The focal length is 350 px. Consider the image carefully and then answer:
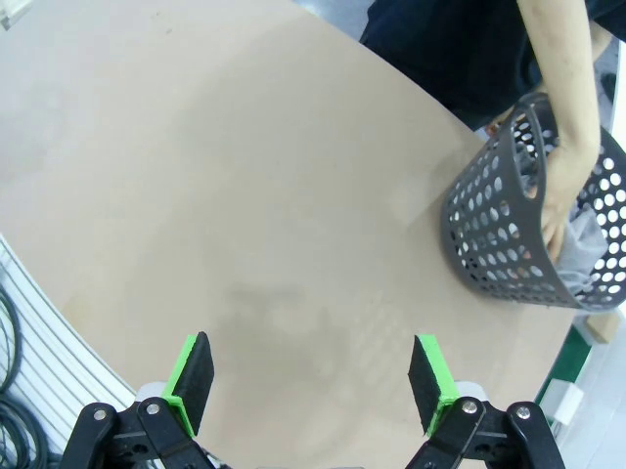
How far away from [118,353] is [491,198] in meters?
0.439

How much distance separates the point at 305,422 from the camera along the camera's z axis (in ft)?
1.254

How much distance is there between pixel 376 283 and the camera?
0.426 m

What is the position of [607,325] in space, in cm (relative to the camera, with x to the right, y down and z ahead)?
(116.0, 32.2, 102.0)

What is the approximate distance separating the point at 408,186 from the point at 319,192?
122mm

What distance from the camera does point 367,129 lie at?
464 millimetres

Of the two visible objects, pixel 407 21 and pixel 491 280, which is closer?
pixel 491 280

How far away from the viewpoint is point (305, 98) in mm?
461

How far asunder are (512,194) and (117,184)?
44.2 centimetres

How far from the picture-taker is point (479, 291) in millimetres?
444

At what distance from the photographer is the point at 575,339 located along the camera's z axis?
1.118 meters

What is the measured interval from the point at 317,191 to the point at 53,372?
0.541 meters

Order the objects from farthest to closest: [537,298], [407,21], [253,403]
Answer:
[407,21], [253,403], [537,298]

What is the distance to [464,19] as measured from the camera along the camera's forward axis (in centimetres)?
39.3

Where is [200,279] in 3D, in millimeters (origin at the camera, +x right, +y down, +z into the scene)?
(-132, 41, 395)

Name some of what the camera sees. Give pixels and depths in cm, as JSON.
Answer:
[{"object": "grey training pants", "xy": [592, 249], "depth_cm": 32.3}]

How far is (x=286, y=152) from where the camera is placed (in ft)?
1.444

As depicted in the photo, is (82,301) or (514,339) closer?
(82,301)
